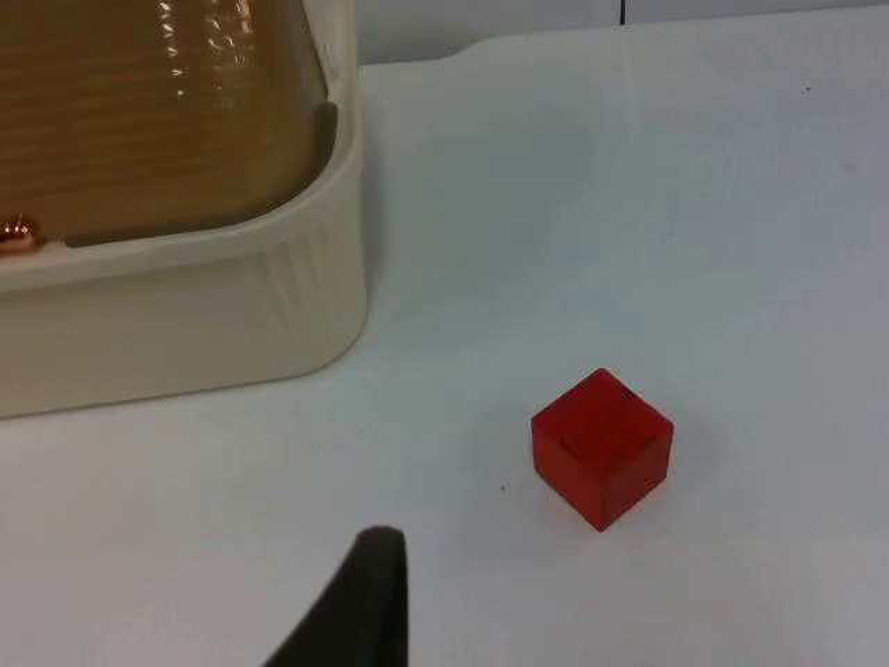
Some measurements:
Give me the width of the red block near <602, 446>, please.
6.7cm
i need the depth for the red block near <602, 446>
40.0cm
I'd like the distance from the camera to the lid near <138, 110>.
38.3cm
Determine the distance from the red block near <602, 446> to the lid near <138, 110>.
26.2cm
